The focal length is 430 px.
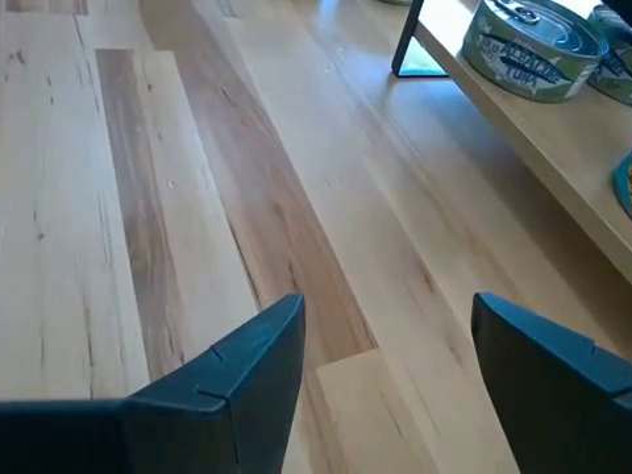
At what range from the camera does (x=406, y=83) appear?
325 mm

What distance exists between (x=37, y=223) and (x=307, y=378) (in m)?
0.130

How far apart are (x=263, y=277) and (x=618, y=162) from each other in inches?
8.22

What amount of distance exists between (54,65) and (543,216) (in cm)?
30.3

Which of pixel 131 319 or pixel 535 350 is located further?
pixel 131 319

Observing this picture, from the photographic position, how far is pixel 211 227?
20.4cm

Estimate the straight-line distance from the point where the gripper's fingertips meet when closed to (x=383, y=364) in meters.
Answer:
0.077

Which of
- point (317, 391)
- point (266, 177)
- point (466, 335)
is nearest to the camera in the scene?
point (317, 391)

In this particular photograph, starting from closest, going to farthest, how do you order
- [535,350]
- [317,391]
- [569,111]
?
[535,350]
[317,391]
[569,111]

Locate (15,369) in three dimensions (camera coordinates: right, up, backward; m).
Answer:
(-0.100, -0.044, -0.152)

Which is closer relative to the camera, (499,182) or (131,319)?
(131,319)

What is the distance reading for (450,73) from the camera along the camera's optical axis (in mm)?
273

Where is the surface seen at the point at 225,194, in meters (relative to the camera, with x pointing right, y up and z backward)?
(-0.044, 0.021, -0.219)

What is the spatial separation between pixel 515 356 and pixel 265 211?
6.11 inches

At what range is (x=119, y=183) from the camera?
210 mm

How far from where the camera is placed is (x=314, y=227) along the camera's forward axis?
0.216 meters

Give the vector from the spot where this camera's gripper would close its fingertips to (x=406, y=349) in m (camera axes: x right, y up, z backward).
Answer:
(0.019, -0.030, -0.074)

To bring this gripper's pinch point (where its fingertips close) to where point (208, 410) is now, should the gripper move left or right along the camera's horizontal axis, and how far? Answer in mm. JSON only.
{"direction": "left", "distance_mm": 34}

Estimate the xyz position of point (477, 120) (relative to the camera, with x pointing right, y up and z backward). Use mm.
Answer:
(122, 88, -313)

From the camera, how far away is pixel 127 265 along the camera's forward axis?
0.603ft

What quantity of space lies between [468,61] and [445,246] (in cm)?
13.0

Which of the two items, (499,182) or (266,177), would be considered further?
(499,182)

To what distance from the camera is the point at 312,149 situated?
9.99 inches

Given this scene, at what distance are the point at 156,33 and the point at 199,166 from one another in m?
0.133

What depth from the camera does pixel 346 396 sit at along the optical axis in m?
0.165

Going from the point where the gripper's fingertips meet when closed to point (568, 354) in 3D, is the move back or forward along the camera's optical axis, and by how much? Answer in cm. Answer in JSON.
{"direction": "back", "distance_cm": 4.0}

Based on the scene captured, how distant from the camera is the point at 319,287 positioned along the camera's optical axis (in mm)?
194
